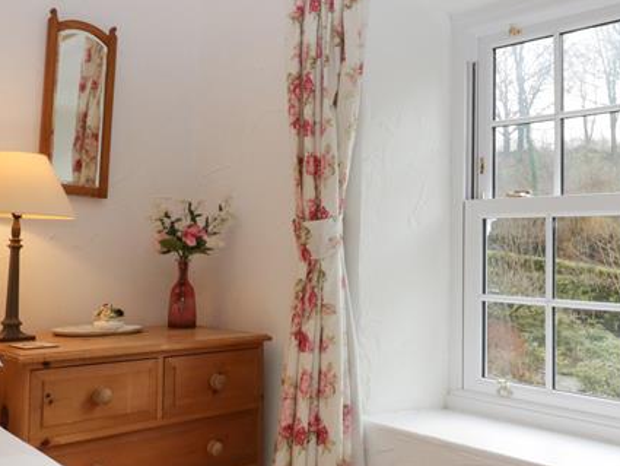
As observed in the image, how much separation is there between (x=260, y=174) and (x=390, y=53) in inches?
25.7

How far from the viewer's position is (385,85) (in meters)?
2.45

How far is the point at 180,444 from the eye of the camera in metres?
2.24

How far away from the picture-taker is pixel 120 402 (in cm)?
206

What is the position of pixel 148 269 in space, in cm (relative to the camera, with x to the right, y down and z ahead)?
(-68, 15, 278)

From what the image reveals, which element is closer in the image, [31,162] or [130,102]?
[31,162]

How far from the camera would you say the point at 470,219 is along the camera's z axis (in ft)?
8.40

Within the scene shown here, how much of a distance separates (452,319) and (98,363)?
1311mm

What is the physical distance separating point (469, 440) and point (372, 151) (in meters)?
1.01

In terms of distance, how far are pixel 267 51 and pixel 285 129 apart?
34 cm

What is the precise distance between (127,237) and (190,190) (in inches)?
14.8

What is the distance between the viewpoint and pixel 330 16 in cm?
235

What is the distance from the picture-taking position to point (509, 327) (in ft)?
8.01

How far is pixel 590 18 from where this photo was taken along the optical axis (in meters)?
2.35

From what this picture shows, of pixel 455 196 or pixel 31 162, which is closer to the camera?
pixel 31 162

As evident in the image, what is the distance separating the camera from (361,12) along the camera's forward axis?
2289 mm

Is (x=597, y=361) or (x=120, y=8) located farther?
(x=120, y=8)

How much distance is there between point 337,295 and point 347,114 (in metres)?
0.59

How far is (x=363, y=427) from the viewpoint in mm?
2249

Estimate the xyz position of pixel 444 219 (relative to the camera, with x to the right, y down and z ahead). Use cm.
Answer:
(50, -4, 260)

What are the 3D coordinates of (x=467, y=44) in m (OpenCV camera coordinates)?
(0.58, -0.69, 2.64)
